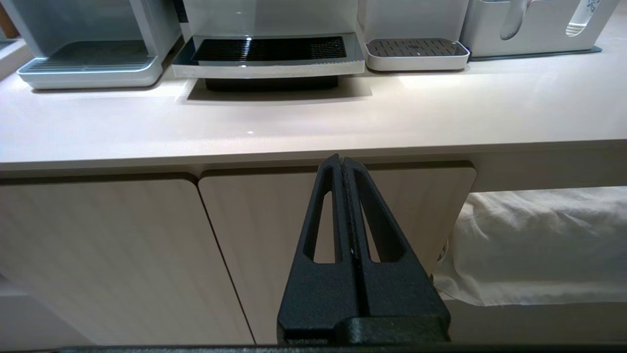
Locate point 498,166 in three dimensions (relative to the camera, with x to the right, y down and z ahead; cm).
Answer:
(27.2, -2.1, 46.7)

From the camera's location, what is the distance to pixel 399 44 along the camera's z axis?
62.5 centimetres

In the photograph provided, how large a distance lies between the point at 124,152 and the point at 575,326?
49.77 inches

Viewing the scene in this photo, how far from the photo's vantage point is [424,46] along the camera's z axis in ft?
2.024

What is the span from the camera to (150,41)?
55.9 centimetres

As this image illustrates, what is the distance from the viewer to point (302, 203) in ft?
1.590

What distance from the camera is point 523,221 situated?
2.517 feet

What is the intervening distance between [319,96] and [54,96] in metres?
0.451

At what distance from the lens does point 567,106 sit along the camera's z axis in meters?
0.503

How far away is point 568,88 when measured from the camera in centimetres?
54.6

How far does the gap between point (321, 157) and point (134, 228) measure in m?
0.326

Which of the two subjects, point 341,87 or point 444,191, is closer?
point 444,191

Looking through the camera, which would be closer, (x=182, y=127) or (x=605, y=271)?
(x=182, y=127)

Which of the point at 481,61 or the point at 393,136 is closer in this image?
the point at 393,136

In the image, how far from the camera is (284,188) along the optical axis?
18.16 inches

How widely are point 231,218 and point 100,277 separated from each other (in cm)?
32.6

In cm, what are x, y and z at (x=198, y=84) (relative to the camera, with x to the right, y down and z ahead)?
(-20.3, -16.9, 56.2)

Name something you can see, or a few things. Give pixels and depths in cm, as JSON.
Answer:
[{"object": "countertop", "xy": [313, 122], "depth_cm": 47.2}, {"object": "cabinet door", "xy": [254, 235], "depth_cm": 53.6}]
